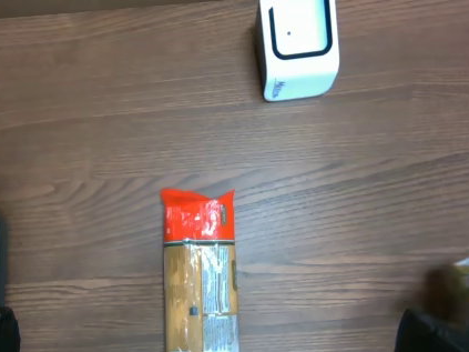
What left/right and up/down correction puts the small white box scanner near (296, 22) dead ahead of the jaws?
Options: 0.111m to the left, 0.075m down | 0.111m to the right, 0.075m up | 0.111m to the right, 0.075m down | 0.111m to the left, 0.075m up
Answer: 0.111m to the right, 0.075m up
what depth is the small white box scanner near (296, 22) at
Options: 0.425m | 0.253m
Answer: 0.425m
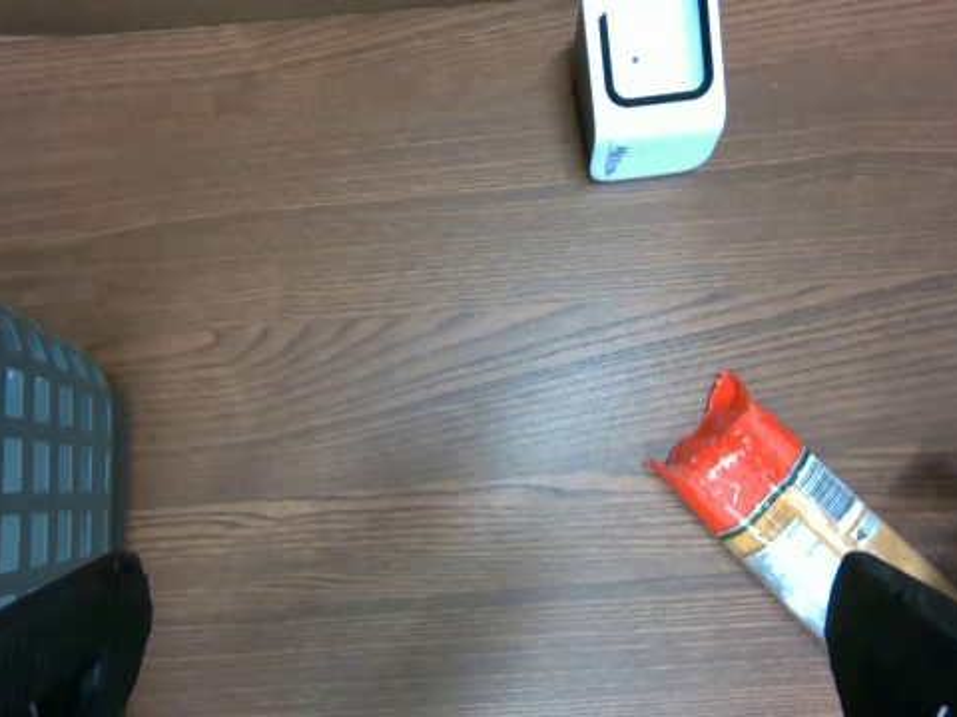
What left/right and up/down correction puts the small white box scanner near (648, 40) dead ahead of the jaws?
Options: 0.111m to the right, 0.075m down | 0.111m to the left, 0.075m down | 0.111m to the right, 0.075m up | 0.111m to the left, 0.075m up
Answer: 0.111m to the right, 0.075m up
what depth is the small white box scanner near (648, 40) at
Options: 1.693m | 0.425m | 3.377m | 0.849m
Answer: 0.425m
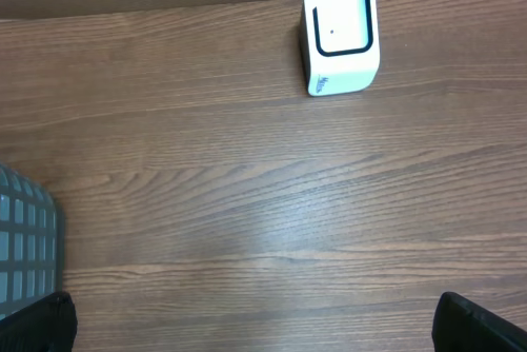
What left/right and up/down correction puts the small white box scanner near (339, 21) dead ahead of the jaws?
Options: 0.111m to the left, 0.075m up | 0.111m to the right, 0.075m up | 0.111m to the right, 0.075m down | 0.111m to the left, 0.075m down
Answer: 0.111m to the right, 0.075m up
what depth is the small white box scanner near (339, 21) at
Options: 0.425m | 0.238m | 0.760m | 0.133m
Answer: 0.425m
